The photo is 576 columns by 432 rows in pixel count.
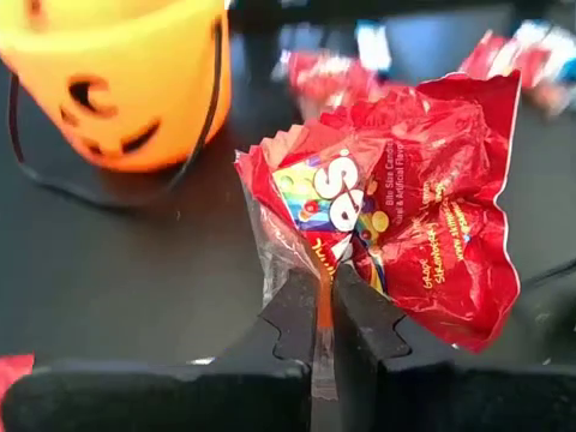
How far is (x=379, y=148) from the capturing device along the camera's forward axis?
0.353 ft

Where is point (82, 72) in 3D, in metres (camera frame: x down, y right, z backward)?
(-0.089, -0.127, -0.233)

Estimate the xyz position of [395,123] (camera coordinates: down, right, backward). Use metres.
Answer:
(-0.026, 0.030, -0.112)

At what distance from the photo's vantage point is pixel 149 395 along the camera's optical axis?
3.4cm

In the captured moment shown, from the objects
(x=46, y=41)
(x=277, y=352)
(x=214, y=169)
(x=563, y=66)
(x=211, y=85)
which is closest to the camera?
(x=277, y=352)

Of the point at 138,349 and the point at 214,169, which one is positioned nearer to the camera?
the point at 138,349

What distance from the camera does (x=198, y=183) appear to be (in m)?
0.329

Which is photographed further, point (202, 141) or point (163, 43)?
point (202, 141)

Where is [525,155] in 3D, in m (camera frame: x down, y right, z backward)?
(-0.051, 0.199, -0.337)

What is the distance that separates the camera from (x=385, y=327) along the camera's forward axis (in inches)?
2.76

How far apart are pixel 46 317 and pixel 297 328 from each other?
25.8cm

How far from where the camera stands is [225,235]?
0.295 m

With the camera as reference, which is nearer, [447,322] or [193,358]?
[447,322]

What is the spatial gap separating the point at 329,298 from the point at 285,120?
0.311 meters

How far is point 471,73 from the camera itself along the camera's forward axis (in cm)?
39.7

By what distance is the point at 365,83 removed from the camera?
37.5 centimetres

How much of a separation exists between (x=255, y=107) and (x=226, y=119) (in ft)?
0.105

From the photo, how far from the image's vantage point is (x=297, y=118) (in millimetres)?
375

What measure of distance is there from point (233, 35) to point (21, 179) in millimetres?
290

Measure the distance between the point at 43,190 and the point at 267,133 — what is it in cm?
20.6

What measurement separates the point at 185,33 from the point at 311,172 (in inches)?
7.33

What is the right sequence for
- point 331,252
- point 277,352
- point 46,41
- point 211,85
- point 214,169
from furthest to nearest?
point 214,169
point 211,85
point 46,41
point 331,252
point 277,352

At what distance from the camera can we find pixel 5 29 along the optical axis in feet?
0.892
